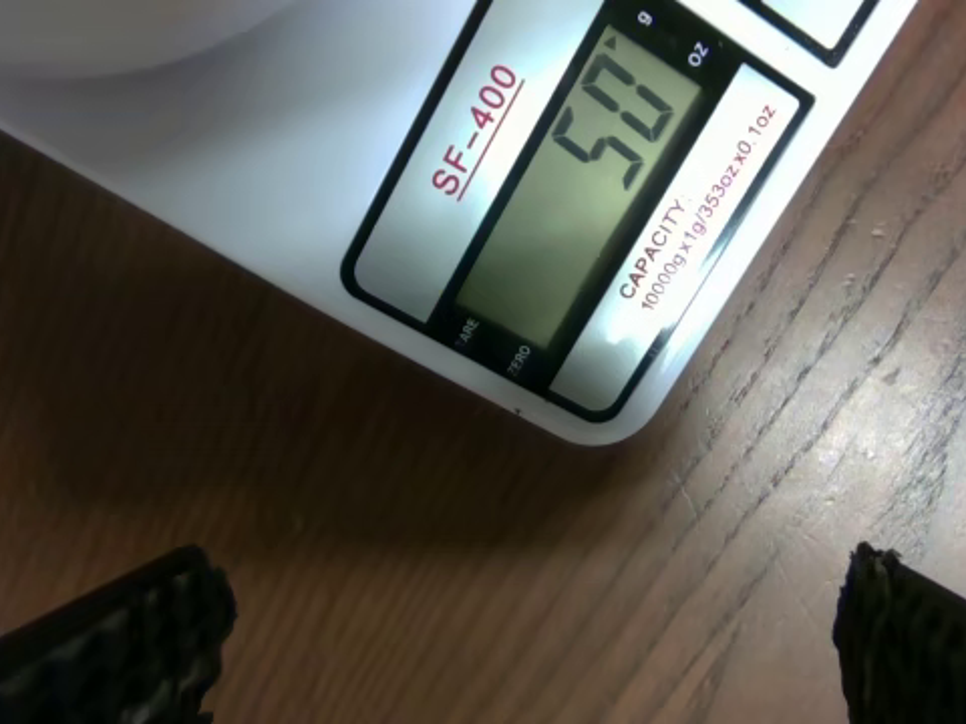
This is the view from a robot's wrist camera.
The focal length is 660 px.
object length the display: 5 cm
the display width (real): 2 cm
